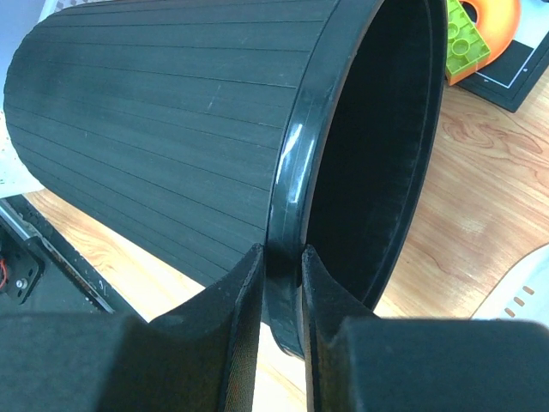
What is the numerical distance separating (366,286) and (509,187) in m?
0.168

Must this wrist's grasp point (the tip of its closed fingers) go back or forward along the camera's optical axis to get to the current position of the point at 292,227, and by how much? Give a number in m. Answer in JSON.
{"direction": "back", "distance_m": 0.024}

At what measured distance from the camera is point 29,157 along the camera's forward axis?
25.3 centimetres

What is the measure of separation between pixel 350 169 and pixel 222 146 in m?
0.136

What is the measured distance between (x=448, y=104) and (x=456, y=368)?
1.126 ft

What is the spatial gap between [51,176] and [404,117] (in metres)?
0.234

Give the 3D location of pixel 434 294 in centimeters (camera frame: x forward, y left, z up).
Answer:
(32.1, -14.4, -8.0)

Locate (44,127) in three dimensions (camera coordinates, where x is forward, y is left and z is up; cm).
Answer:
(22.9, 13.8, 4.7)

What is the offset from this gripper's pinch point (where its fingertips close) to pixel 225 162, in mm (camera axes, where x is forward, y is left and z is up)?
(-4, 23, 36)

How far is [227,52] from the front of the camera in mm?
149

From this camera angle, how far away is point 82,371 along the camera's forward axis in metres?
0.032

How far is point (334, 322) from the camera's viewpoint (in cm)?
7.4

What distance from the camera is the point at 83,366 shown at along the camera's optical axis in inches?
1.29

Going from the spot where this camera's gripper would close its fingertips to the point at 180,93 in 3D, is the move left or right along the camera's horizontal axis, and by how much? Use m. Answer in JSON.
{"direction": "left", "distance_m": 0.044}

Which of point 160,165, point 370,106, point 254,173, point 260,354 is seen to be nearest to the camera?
point 254,173

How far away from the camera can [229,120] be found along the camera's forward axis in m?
0.144

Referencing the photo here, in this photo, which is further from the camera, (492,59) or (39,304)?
(39,304)

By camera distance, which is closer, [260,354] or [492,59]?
[492,59]

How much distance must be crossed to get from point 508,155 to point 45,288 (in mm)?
577

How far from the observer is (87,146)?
203 mm

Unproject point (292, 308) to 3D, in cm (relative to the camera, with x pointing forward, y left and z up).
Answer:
(13.8, -0.7, -3.8)

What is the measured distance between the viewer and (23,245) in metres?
0.537

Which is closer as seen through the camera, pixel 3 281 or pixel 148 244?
pixel 148 244

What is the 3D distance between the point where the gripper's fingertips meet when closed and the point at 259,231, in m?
0.016

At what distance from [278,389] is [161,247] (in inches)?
10.03

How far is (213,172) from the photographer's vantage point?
15.0 centimetres

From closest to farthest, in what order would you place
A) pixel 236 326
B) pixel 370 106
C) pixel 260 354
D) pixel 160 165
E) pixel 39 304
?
pixel 236 326 → pixel 160 165 → pixel 370 106 → pixel 260 354 → pixel 39 304
